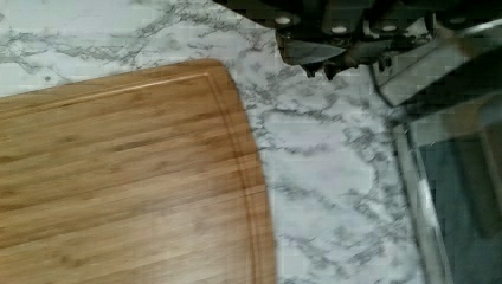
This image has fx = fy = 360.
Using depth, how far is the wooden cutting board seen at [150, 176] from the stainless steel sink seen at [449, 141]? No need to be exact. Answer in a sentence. The straight-line distance between the wooden cutting board seen at [150, 176] and the stainless steel sink seen at [449, 141] is 318 mm.
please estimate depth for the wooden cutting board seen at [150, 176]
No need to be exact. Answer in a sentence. By my estimate, the wooden cutting board seen at [150, 176] is 399 mm from the camera.
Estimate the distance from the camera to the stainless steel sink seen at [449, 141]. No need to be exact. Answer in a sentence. In camera coordinates, the stainless steel sink seen at [449, 141] has a depth of 381 mm.
